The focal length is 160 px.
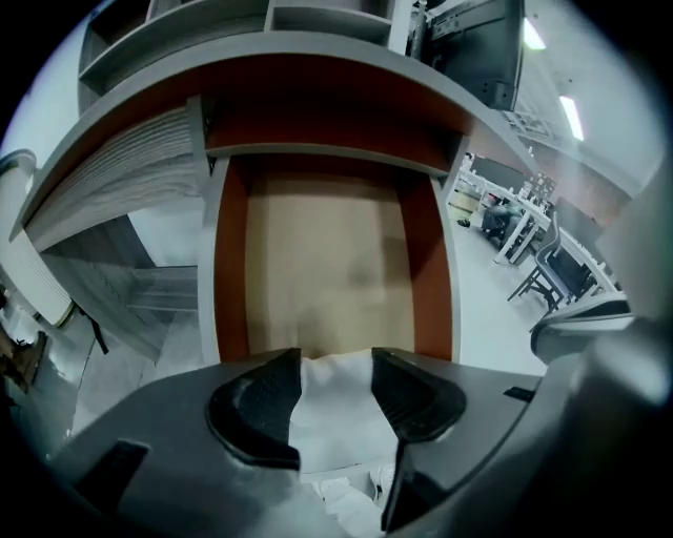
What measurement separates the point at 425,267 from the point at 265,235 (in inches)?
6.04

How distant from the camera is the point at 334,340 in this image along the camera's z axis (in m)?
0.139

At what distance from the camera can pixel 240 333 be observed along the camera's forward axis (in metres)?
0.108

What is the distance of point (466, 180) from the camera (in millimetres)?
1722

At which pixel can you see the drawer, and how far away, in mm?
(426, 274), 140 mm

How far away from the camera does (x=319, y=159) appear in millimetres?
137

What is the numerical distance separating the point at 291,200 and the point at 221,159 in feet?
0.240

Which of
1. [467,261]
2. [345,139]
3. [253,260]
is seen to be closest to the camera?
[345,139]

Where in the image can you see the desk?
[347,54]

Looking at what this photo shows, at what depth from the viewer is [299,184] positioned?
14.9cm

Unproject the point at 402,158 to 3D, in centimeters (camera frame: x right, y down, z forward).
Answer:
(5.2, -8.7, 10.3)

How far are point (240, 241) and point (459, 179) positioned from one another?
9.558ft

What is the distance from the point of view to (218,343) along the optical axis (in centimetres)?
7.2

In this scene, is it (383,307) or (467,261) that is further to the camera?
(467,261)

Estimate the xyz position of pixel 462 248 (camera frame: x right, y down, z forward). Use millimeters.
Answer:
(1423, -240, 1493)

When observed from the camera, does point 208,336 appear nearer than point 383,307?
Yes

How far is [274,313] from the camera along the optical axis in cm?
13.2

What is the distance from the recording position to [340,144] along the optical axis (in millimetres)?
94

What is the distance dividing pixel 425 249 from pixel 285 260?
0.132 m
